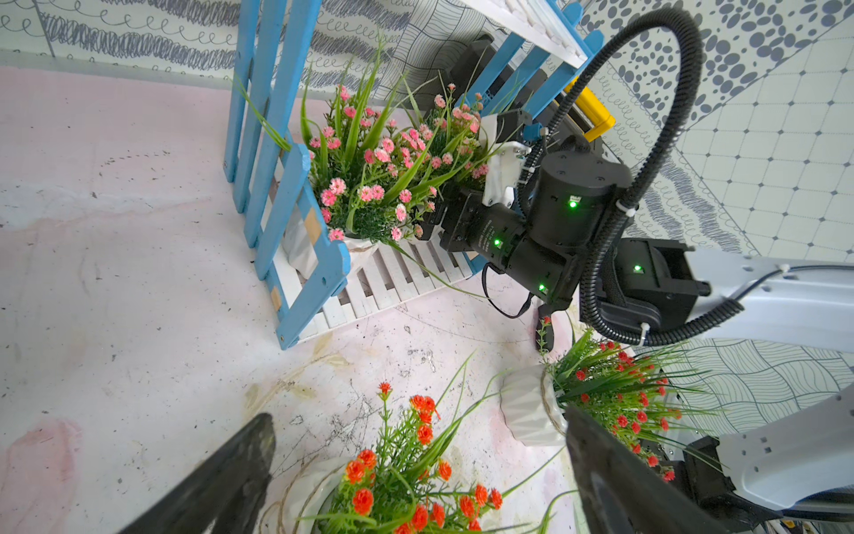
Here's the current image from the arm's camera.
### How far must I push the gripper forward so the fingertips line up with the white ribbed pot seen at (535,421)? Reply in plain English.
That'd be 17.6 centimetres.

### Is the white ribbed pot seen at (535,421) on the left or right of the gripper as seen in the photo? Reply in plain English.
The white ribbed pot seen at (535,421)? right.

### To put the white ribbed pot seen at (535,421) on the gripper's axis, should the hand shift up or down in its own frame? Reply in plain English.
You'd move down.

